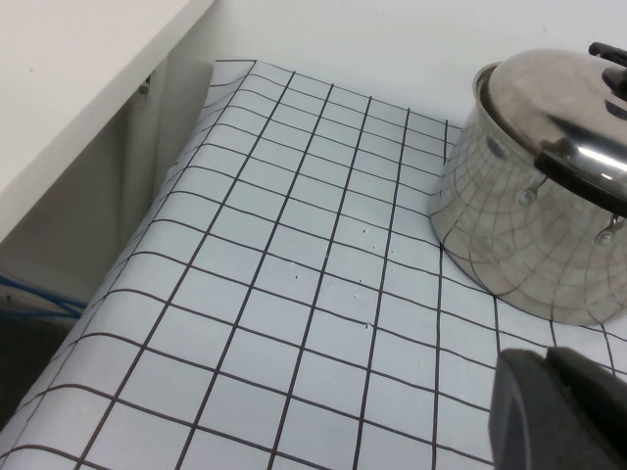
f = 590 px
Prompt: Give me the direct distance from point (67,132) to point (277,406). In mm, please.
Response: approx. 259 mm

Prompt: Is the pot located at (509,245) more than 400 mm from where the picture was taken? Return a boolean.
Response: true

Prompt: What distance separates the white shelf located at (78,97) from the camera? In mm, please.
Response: approx. 492 mm

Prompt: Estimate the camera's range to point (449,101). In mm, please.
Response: approx. 732 mm

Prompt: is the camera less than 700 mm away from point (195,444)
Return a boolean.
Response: true

